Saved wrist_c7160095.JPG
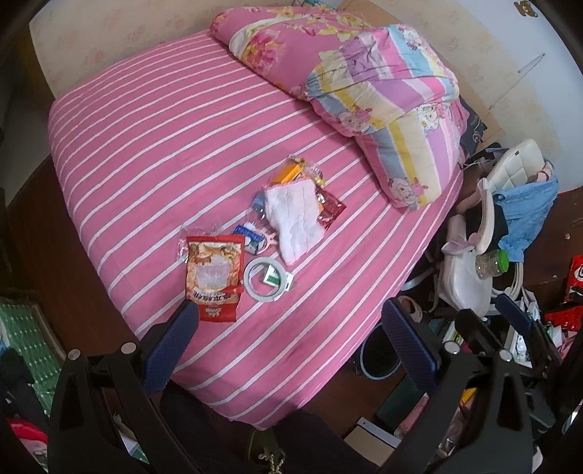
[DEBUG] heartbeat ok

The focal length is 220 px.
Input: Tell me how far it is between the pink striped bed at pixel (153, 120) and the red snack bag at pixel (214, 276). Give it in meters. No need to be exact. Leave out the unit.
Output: 0.51
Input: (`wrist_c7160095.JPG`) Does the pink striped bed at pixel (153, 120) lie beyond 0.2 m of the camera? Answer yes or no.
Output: Yes
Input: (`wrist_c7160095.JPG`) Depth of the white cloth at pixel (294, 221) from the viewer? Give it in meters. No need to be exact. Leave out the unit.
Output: 0.52
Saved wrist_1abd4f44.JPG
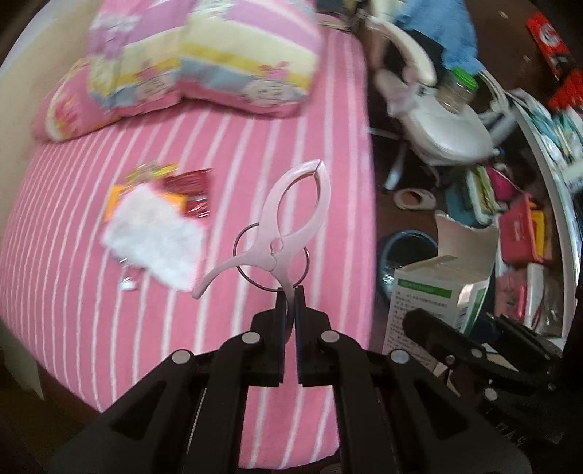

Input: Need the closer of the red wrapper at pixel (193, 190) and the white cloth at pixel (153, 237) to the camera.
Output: white cloth
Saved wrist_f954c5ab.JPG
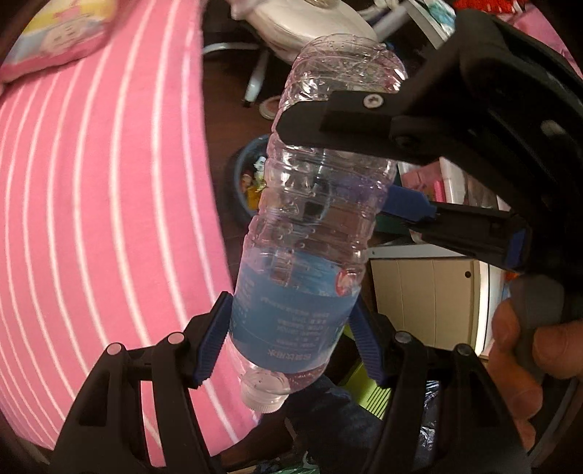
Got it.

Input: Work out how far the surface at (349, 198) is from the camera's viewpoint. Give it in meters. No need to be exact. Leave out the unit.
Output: 0.09
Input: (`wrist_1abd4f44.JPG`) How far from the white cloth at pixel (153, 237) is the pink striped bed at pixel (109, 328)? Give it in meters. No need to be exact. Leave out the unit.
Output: 0.24
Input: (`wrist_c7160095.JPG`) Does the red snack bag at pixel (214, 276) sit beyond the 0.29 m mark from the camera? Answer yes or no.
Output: Yes
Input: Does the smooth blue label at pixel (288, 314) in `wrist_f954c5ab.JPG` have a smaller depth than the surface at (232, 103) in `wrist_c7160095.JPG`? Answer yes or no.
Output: Yes
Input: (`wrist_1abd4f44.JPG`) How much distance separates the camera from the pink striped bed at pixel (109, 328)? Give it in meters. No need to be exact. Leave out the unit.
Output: 0.33
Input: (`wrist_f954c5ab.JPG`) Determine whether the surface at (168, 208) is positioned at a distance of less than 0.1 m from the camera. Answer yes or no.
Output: No
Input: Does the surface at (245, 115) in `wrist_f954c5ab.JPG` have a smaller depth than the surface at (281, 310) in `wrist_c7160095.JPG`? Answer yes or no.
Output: No
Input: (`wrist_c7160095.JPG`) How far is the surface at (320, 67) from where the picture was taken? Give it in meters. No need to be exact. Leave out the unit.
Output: 0.50
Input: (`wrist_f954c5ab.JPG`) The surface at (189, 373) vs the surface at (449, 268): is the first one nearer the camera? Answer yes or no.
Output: Yes
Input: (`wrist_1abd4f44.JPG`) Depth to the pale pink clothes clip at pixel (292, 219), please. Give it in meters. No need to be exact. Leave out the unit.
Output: 0.42
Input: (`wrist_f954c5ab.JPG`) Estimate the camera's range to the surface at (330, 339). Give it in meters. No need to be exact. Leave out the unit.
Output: 0.10
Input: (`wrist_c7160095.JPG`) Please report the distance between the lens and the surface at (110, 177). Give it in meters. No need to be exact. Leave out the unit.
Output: 0.45
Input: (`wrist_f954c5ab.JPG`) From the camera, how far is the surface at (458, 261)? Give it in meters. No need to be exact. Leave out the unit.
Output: 0.56
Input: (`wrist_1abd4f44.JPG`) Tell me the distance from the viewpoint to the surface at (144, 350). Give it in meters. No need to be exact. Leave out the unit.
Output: 0.32
